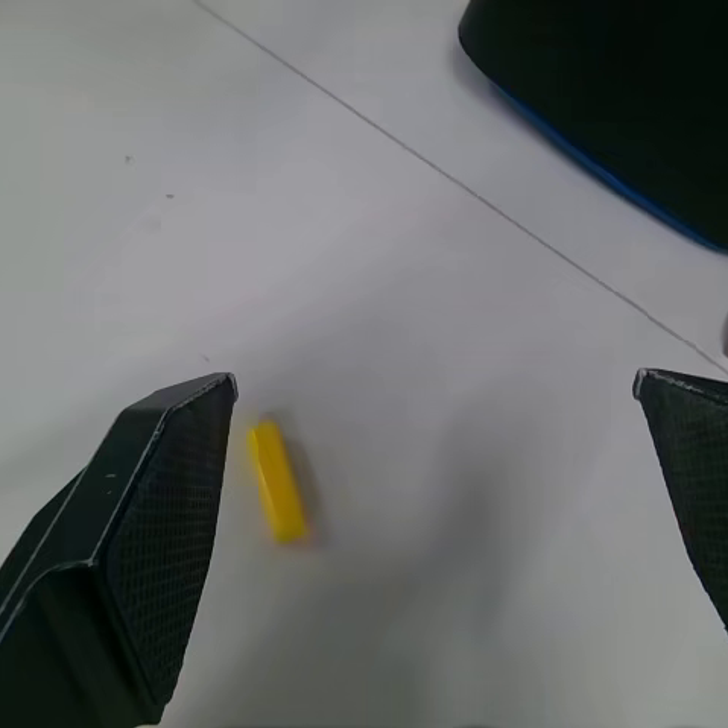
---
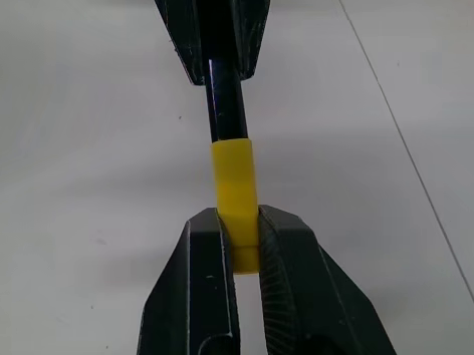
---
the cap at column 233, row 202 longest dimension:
3 cm
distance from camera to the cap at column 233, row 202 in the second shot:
9 cm
